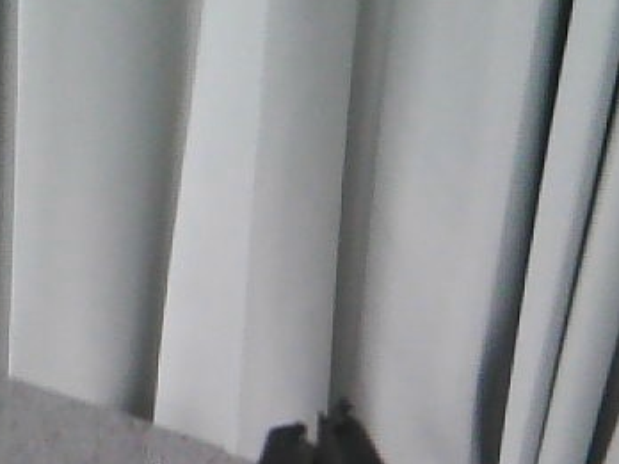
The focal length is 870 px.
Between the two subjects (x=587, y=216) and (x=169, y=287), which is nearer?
(x=587, y=216)

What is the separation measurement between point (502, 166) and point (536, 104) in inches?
1.64

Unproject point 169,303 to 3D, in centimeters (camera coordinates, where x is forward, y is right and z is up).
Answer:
(60.6, -9.7, -5.0)

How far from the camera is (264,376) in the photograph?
586 mm

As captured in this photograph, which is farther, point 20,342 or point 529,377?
point 20,342

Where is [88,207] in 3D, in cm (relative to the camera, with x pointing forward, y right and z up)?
(59.9, -15.2, 1.7)

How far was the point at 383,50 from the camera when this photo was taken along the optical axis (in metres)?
0.54

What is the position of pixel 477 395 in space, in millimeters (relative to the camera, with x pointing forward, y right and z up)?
(583, 113, -110)

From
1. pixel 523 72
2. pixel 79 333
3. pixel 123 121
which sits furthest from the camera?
pixel 79 333

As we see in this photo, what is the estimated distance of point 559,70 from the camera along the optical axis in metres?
0.50

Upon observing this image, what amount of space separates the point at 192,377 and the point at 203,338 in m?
0.03

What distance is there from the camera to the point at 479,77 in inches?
20.28

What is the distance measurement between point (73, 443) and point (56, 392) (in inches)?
2.54

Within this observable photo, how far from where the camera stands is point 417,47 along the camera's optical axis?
52.7cm

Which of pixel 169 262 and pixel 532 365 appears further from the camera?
pixel 169 262

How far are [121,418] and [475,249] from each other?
0.902ft

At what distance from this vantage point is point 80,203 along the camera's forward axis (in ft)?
1.96

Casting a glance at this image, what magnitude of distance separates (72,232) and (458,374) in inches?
11.08

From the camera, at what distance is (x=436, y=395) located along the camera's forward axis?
23.20 inches

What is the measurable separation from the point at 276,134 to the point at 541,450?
26.4cm

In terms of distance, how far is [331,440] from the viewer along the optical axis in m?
0.10

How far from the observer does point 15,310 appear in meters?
0.64

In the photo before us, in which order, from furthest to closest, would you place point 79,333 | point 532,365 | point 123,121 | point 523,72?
point 79,333 > point 123,121 > point 532,365 > point 523,72
